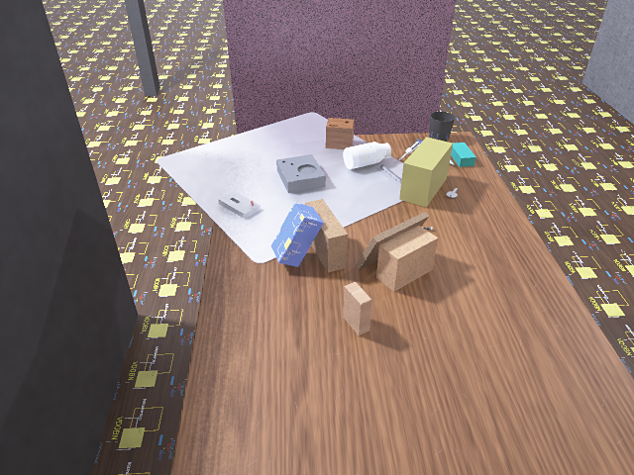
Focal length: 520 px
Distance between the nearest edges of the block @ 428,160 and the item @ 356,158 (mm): 75
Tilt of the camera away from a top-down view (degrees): 52
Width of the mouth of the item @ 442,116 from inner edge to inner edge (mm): 54
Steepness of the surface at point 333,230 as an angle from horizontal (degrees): 0
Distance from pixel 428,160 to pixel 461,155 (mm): 179
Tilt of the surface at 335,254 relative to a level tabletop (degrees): 90
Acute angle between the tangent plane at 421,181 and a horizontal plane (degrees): 90
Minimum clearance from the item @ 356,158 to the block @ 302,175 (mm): 67
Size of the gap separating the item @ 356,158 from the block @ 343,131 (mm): 47
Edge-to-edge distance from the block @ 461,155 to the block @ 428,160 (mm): 64
